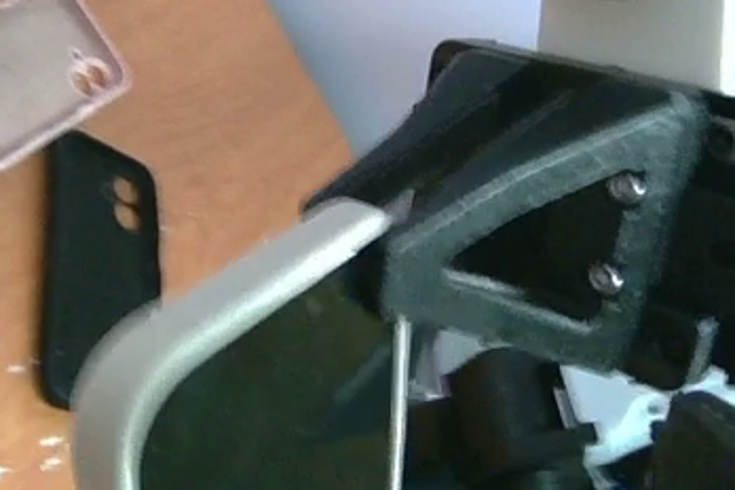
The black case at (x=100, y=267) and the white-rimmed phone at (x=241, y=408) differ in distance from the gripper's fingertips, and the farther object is the black case.
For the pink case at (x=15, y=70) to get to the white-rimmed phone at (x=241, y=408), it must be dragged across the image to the right.
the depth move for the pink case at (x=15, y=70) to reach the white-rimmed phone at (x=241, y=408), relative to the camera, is closer
